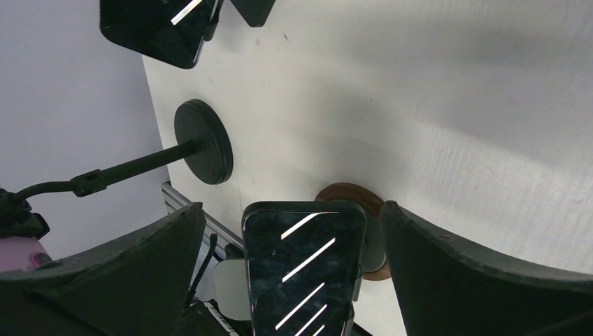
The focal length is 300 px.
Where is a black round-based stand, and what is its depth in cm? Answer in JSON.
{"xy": [198, 124], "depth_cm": 35.9}
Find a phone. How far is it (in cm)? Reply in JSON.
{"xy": [303, 236], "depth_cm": 17.4}
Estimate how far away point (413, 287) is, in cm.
11.0
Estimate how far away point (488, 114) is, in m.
0.167
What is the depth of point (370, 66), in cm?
20.4
